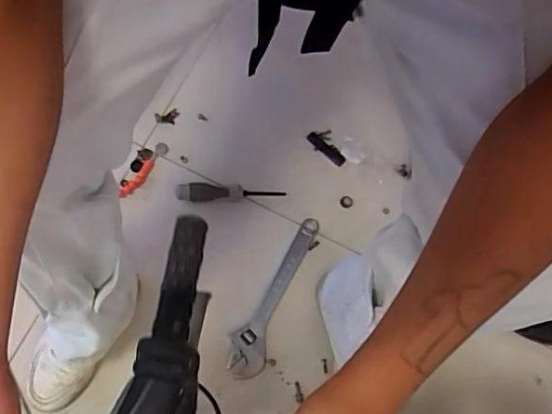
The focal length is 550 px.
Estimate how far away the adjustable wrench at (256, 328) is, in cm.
88.3
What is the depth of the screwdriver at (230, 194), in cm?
91.9
